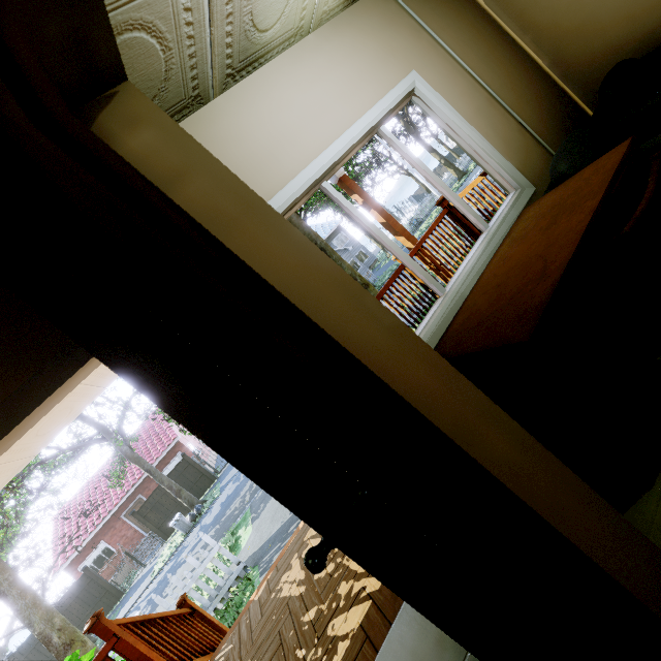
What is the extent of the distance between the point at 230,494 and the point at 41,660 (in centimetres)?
1382

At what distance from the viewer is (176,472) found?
19.6m

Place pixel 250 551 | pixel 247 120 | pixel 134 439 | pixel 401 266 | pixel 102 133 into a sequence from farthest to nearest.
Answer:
1. pixel 134 439
2. pixel 250 551
3. pixel 401 266
4. pixel 247 120
5. pixel 102 133

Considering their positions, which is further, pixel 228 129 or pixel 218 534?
pixel 218 534

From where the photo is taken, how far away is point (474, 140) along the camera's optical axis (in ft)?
8.91

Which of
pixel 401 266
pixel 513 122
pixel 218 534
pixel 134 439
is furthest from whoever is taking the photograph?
pixel 134 439

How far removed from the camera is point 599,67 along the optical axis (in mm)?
3031

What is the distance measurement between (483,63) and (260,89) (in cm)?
214

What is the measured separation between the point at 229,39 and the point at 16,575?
38.5 ft

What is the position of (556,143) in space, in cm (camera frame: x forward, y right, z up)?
(302, 206, 171)

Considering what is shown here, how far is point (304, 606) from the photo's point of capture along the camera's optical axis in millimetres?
2592

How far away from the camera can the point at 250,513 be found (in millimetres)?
9367

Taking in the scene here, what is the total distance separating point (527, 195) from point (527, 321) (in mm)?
2012

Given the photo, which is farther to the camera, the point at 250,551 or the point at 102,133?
the point at 250,551

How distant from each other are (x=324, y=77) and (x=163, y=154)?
223 centimetres

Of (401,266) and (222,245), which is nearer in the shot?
(222,245)

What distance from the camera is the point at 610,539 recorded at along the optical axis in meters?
0.85

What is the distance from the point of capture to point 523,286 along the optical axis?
152cm

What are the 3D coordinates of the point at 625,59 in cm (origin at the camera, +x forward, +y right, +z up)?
(268, 239, 220)

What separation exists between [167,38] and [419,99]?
6.39ft

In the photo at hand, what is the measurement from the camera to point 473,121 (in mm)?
2762

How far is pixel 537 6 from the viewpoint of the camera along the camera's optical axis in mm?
2980

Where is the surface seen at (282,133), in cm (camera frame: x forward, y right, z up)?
(219, -32, 130)
